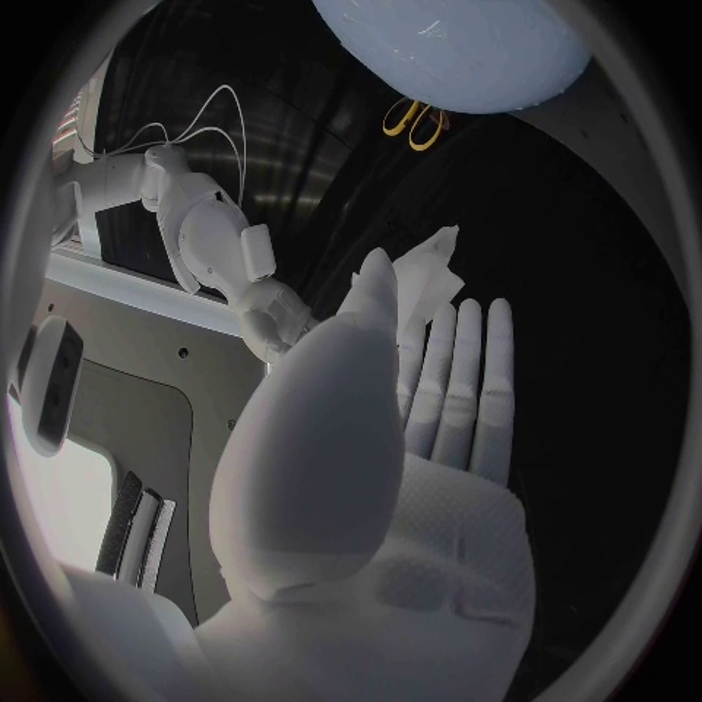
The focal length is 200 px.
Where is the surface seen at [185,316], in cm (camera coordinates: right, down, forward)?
(-126.8, -21.8, 117.5)

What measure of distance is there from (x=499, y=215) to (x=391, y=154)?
65.6 centimetres

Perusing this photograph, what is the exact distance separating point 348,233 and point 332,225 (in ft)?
0.53

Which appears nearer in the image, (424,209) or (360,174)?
(424,209)

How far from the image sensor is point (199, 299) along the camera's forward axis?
4.251ft

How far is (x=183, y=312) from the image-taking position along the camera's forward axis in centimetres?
117.8

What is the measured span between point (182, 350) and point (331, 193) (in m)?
1.30

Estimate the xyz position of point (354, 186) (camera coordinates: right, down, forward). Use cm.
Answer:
(1.1, -78.1, 101.0)

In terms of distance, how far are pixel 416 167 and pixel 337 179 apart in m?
0.49

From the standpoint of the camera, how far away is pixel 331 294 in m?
1.20

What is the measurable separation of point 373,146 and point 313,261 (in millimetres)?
724

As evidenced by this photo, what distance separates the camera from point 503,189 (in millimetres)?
409

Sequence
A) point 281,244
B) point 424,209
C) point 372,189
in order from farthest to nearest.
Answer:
point 281,244 → point 372,189 → point 424,209

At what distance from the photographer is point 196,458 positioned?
0.93 meters

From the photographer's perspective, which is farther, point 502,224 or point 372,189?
point 372,189

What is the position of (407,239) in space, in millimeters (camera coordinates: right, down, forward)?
(221, -370, 738)

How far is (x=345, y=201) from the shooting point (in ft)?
3.51

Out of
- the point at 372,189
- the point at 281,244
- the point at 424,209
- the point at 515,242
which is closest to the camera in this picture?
the point at 515,242

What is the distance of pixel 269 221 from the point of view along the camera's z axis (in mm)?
1081

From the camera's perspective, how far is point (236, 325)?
1425 mm

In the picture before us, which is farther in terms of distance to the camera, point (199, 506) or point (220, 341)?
point (220, 341)

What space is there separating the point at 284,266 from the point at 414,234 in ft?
3.21

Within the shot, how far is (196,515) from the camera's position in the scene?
2.604 ft
